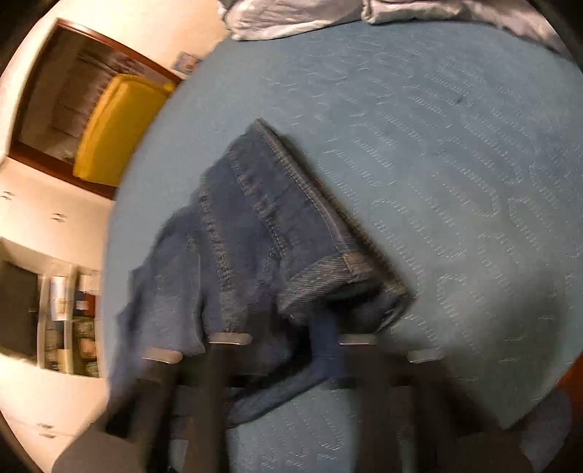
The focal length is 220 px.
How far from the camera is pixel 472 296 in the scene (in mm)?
93

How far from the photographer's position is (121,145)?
114.5 centimetres

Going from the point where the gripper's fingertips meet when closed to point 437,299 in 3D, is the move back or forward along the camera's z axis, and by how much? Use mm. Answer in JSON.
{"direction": "back", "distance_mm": 24}

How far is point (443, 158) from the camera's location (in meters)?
0.121

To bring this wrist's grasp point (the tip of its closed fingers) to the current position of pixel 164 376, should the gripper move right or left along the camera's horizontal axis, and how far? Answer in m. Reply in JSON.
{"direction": "left", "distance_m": 0.046}

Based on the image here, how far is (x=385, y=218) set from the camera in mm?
137

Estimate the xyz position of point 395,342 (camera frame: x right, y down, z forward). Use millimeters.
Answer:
(59, 59, 112)

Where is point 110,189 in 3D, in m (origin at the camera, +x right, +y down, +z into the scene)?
(-2.255, -0.632, 2.021)

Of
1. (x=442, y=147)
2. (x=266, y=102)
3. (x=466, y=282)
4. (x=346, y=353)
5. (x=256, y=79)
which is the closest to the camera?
(x=346, y=353)

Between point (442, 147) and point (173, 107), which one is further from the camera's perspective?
point (173, 107)

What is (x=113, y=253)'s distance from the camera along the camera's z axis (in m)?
0.657

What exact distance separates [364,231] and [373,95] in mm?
135

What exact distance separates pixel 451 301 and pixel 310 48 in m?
0.380

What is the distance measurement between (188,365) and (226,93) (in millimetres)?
488

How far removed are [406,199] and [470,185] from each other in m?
0.047

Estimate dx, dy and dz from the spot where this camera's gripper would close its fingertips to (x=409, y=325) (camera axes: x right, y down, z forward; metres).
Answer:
(0.064, 0.012, -0.019)

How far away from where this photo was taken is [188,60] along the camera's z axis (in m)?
1.266

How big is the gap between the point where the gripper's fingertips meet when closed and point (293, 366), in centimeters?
4.8

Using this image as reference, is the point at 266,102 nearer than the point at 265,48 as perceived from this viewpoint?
Yes

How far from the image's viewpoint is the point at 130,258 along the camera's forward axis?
17.78 inches

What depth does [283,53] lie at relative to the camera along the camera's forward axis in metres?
0.308

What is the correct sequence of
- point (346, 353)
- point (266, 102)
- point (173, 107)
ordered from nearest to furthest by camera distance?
point (346, 353), point (266, 102), point (173, 107)

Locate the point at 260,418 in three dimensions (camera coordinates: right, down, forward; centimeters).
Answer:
(-2.9, 14.9, 14.4)

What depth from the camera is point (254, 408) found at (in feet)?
0.470

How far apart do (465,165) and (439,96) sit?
0.073 m

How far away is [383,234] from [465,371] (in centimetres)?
10.1

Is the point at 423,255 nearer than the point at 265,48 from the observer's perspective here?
Yes
